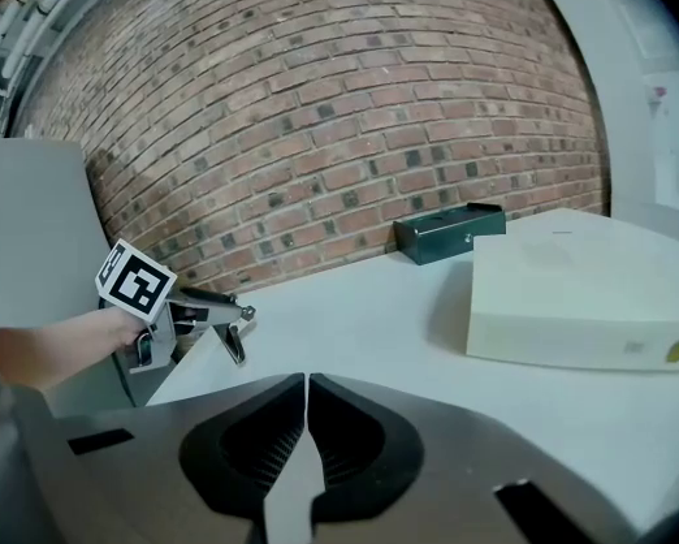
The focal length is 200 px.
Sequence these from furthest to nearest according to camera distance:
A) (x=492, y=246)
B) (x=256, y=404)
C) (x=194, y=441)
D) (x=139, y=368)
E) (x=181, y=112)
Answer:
(x=181, y=112) > (x=492, y=246) > (x=139, y=368) > (x=256, y=404) > (x=194, y=441)

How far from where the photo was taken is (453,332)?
0.224 m

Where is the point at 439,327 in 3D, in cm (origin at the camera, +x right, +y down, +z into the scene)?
(13.0, 7.0, 24.2)

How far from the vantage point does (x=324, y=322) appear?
1.061 feet

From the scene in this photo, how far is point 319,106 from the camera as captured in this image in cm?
41.3

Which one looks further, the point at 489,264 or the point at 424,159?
the point at 424,159

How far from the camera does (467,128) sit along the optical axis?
1.481 feet

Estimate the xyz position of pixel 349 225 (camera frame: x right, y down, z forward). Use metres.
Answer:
(0.028, -0.124, 0.526)

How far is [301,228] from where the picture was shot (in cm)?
51.7

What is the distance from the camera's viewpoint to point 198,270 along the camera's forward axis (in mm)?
530

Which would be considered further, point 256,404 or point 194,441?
point 256,404

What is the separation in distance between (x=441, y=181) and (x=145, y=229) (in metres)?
0.932

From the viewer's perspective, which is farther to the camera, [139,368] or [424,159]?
[424,159]

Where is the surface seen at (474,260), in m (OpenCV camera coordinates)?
(0.171, -0.015, 0.231)

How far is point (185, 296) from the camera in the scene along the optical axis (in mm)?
214

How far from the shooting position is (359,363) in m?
0.221

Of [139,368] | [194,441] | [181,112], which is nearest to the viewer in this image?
[194,441]

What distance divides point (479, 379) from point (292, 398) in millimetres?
178

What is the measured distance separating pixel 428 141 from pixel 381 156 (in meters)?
0.142

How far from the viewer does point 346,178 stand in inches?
19.06

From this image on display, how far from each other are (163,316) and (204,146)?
1.623 ft

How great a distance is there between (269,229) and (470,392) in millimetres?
527

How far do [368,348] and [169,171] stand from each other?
684 mm
